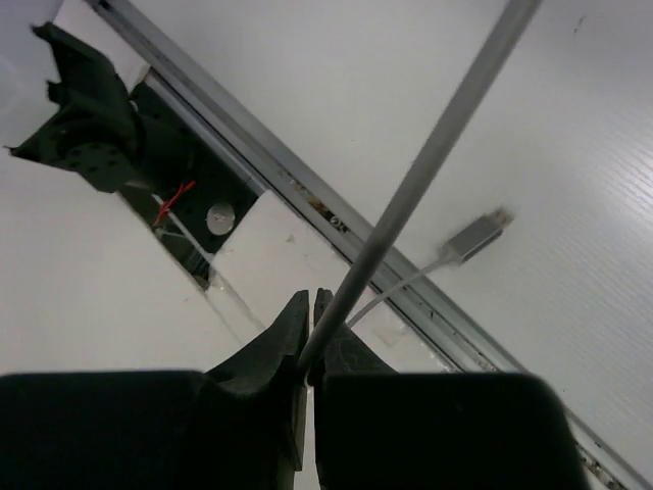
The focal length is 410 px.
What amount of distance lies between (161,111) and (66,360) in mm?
302

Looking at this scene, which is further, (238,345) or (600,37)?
(238,345)

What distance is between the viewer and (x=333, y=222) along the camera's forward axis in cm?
32.3

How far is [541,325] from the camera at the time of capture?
0.26 m

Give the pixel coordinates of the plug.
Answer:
(474, 235)

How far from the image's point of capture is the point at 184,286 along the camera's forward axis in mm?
389

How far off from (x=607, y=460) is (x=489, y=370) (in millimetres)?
80

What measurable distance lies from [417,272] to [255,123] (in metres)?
0.20

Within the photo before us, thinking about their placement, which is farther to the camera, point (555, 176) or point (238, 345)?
point (238, 345)

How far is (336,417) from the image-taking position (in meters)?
0.03

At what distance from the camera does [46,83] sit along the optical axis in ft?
0.77

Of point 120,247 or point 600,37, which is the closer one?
point 600,37

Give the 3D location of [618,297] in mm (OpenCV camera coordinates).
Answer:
(174, 30, 239)

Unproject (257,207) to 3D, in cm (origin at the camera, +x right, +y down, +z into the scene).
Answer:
(-6.1, -3.5, 34.8)

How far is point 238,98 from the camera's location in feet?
1.20

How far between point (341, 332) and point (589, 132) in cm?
23.7

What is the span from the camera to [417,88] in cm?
29.7

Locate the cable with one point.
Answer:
(429,163)

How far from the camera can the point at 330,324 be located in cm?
10.2
